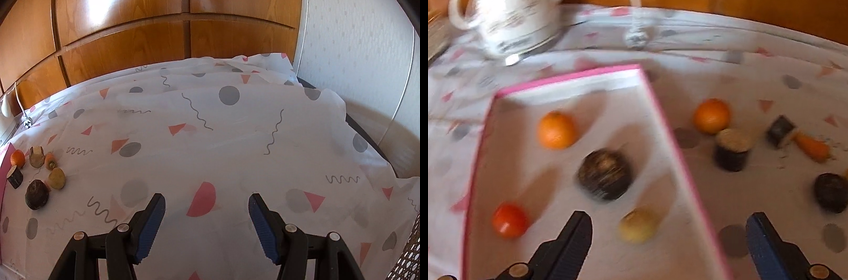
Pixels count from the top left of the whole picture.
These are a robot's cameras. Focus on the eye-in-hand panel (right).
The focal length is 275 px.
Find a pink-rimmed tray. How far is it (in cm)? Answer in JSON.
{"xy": [697, 219], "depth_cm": 20.0}
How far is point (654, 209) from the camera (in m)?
0.222
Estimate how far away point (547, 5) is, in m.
0.369
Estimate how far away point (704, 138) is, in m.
0.286
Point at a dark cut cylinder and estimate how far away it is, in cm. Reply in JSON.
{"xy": [732, 149], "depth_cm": 24.4}
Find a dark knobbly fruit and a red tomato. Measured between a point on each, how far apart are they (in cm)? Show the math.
Dark knobbly fruit: pixel (604, 174), depth ≈ 21.5 cm
Red tomato: pixel (510, 221), depth ≈ 18.1 cm
Offset across the image ≈ 8.0 cm
Depth offset = 21.5 − 18.1 = 3.4 cm
Total distance = √(offset across the image² + depth offset²) = √(8.0² + 3.4²) = 8.7 cm
